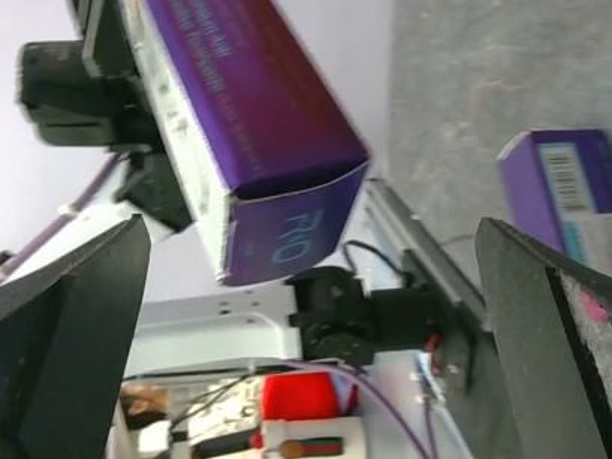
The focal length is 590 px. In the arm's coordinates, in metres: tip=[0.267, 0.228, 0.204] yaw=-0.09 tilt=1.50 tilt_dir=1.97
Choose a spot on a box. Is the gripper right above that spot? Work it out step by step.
Box: pixel (268, 156)
Spot straight below the gripper: (313, 230)
Offset right in the picture ≈ 0.014 m, after correcting for the viewing angle (in raw pixels, the point is left of the landing spot)
Offset up in the picture ≈ 0.016 m
Picture right, in the arm's axes = (cos(yaw), sin(yaw)) = (cos(-0.09), sin(-0.09)) = (0.996, -0.090)
Picture up, in the arm's axes = (-sin(yaw), cos(yaw)) = (0.090, 0.996)
Move = offset right × picture right + offset up × picture up = 0.014 × (0.996, -0.090) + 0.016 × (0.090, 0.996) = (0.015, 0.015) m
Goal = tip + move = (0.267, 0.228) + (0.015, 0.015) = (0.282, 0.243) m
Length of the move = √(0.015² + 0.015²) = 0.021 m
Lined up (within 0.02 m)? 0.021 ≥ 0.02, so no
